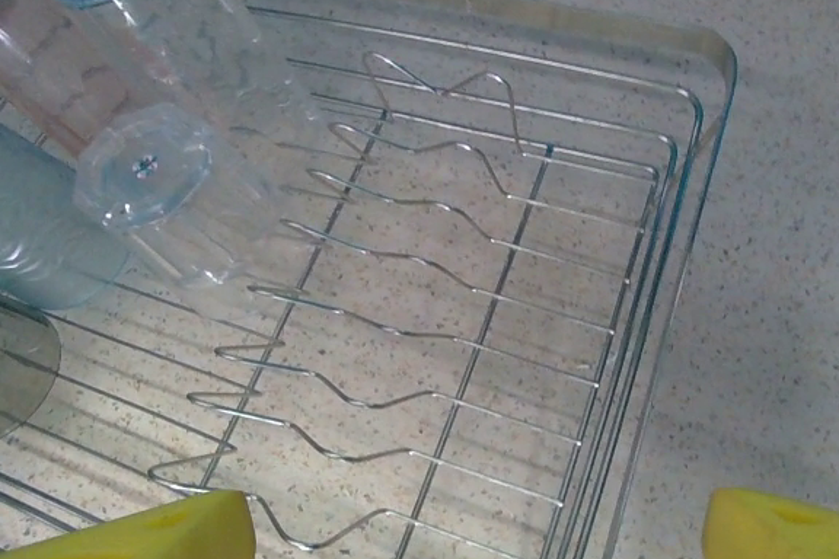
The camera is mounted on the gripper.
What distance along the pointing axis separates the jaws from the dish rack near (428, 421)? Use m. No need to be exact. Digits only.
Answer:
0.18
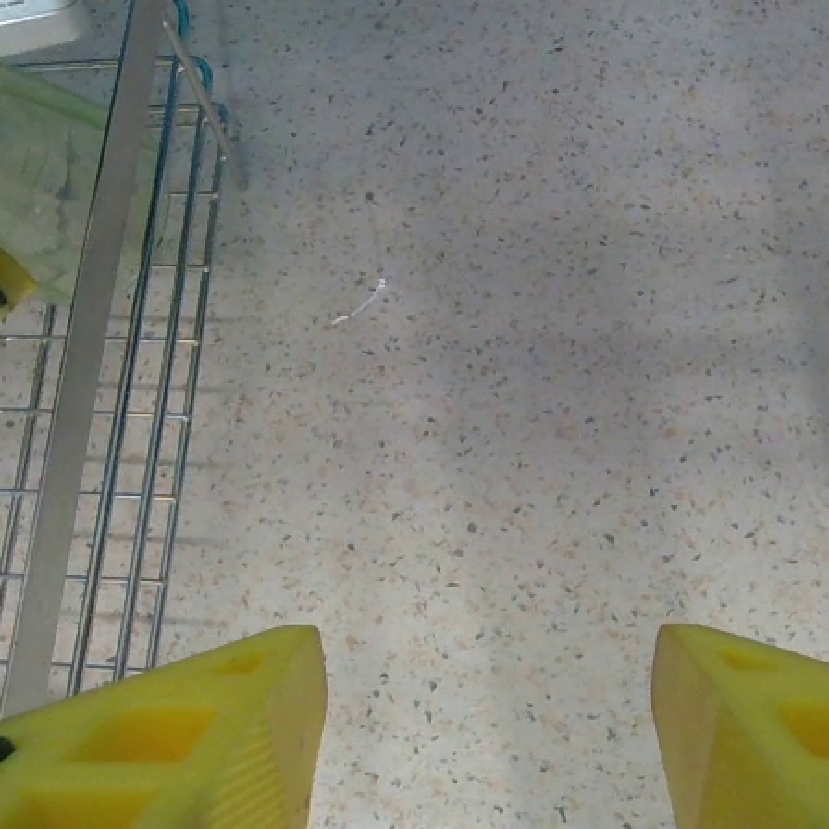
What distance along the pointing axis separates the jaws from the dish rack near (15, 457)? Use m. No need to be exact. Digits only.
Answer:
0.19
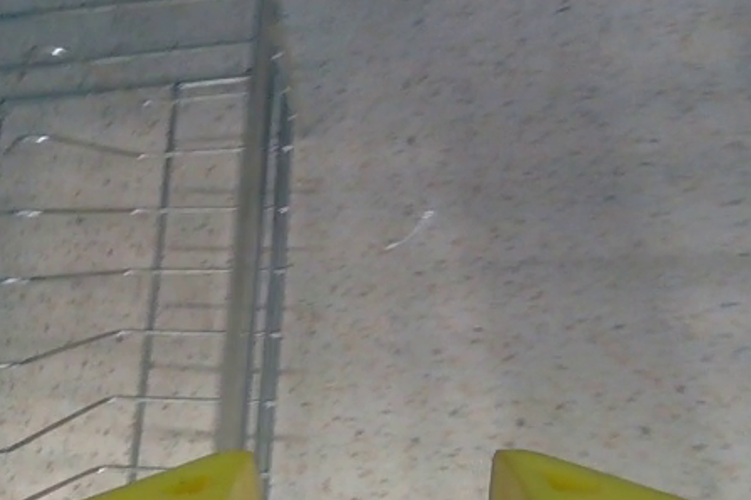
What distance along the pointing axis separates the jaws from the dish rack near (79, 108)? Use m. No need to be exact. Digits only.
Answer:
0.31
